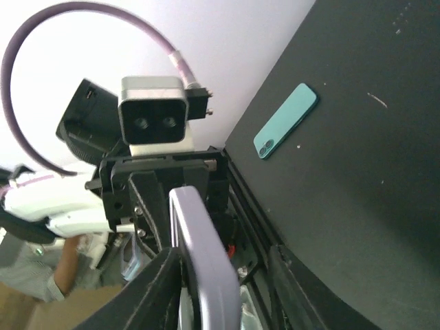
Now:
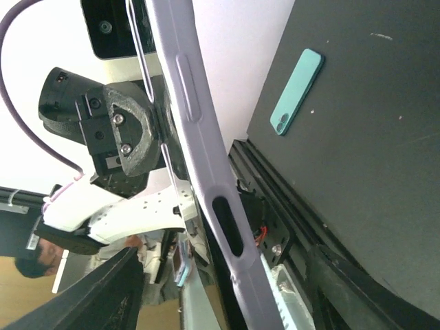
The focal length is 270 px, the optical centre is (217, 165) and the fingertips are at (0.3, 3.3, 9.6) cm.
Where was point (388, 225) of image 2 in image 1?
[355, 276]
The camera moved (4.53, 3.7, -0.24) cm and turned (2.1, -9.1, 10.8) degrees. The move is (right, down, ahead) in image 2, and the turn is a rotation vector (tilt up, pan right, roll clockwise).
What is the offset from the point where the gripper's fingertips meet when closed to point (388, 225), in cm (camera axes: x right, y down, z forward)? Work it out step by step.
Same point in image 1: (355, 276)
Lens distortion: small
With the camera's turn undone = (355, 276) rotated by (-2.1, 9.1, -10.8) degrees = (440, 265)
Disparity in x = 440 - 388 = 52 px
Pixels from centre = 440 - 217 = 223 px
Depth = (focal length · move right - pixels from centre · move ahead) / disparity = (270 · 4.53 - 223 · (-0.24)) / 52 = (1223.1 - (-53.52)) / 52 = 1276.62 / 52 = 24.6 cm
Right of the camera ≈ 15.8 cm
Down from the camera ≈ 5.4 cm
Offset = (right, down, depth) - fingertips = (15.8, 5.4, 24.6) - (0.3, 3.3, 9.6) = (15.5, 2.1, 15.0) cm
Would closing now pinch that exact spot? no
